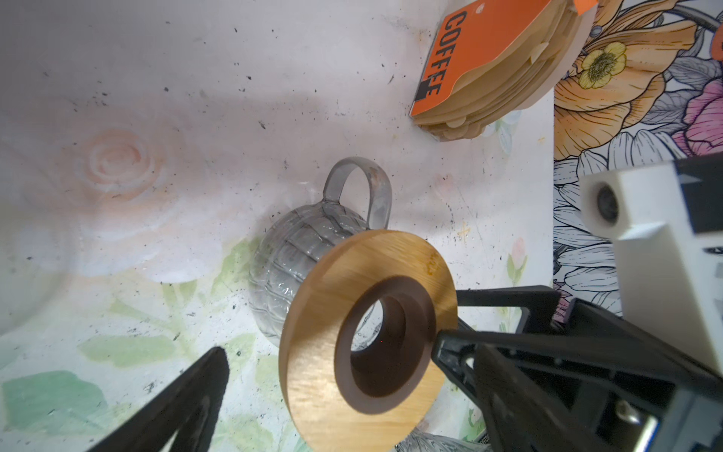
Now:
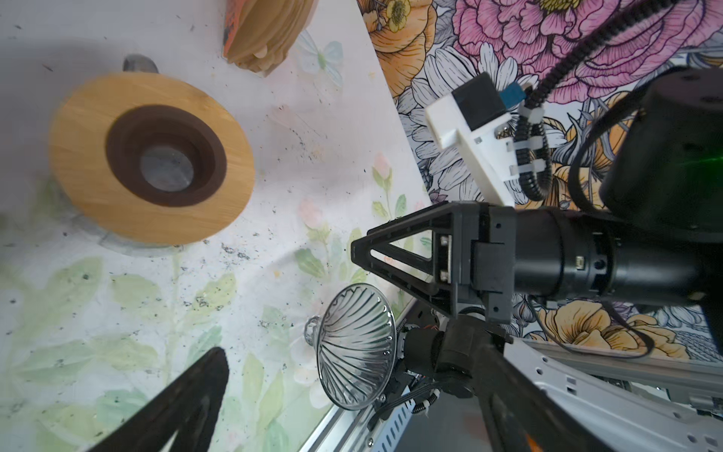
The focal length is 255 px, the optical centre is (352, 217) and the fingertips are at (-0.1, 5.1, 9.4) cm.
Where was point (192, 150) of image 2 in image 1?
[394, 305]
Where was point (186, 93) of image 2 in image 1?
[419, 252]
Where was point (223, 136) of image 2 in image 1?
[442, 304]
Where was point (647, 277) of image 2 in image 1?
out of view
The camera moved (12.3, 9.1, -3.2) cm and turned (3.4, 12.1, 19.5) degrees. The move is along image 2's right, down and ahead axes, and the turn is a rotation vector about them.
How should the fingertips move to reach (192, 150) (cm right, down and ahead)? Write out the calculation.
Same point in image 1: (394, 305)
Lens distortion: small
Corrected for the turn = (394, 305) rotated by (-3.4, -12.1, -19.5) degrees = (370, 310)
Parallax in x = 370 - 192 = 178 px
Pixels from centre = 370 - 352 = 18 px
Depth = (focal length × move right - pixels from centre × move ahead) / parallax = (255 × 12.3 - 18 × (-3.2)) / 178 = (3136.5 - (-57.6)) / 178 = 3194.1 / 178 = 17.9 cm
Right of the camera ≈ -11.2 cm
Down from the camera ≈ -4.4 cm
Offset = (right, down, depth) - fingertips = (-11.2, -4.4, 17.9) - (-0.1, 5.1, 9.4) = (-11.1, -9.5, 8.5) cm
Would closing now pinch that exact spot? no
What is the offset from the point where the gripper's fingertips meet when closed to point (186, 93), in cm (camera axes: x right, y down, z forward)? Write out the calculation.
Same point in image 1: (419, 252)
Lens distortion: small
Corrected for the turn = (419, 252) rotated by (-3.4, -12.1, -19.5) degrees = (375, 251)
Parallax in x = 375 - 186 = 189 px
Pixels from centre = 375 - 352 = 23 px
Depth = (focal length × move right - pixels from centre × move ahead) / parallax = (255 × 12.3 - 23 × (-3.2)) / 189 = (3136.5 - (-73.6)) / 189 = 3210.1 / 189 = 17.0 cm
Right of the camera ≈ -11.1 cm
Down from the camera ≈ -7.8 cm
Offset = (right, down, depth) - fingertips = (-11.1, -7.8, 17.0) - (-0.1, 5.1, 9.4) = (-11.0, -12.9, 7.6) cm
Would closing now pinch that exact spot? no
